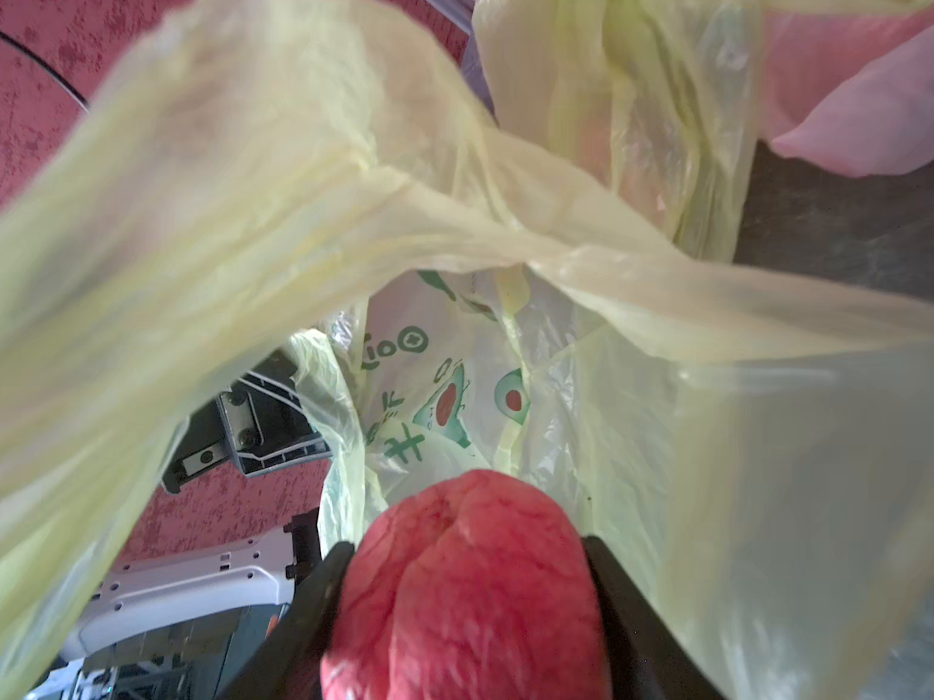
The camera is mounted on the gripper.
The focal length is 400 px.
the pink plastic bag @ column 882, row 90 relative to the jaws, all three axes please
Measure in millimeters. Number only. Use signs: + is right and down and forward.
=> 179, -99, 135
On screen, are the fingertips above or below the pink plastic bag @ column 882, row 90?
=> below
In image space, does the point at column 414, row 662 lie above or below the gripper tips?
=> below
